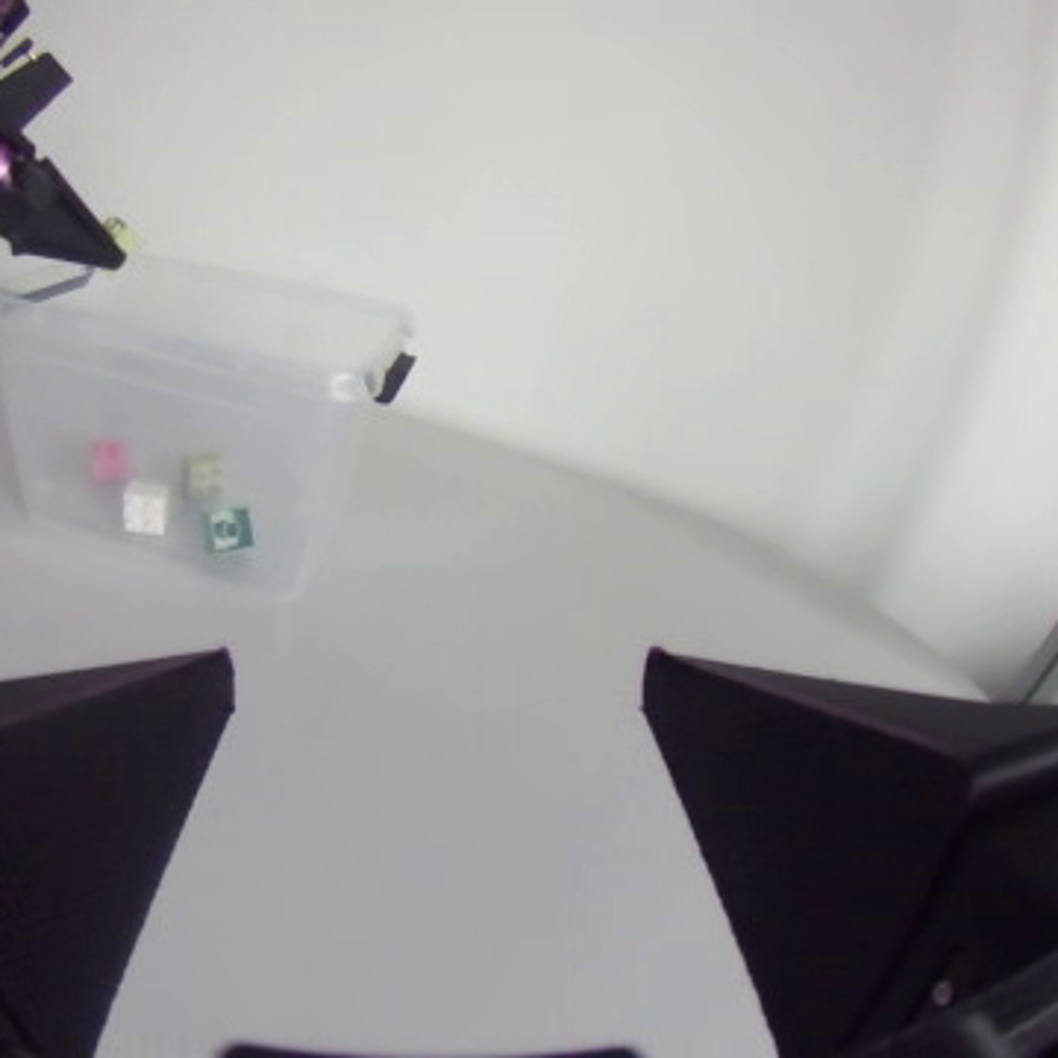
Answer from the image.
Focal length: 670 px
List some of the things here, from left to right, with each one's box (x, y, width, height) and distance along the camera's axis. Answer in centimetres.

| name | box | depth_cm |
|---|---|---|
| pink cube | [91, 441, 41, 47] | 40.3 |
| white cube | [123, 482, 47, 56] | 42.2 |
| teal cube | [203, 505, 53, 48] | 42.2 |

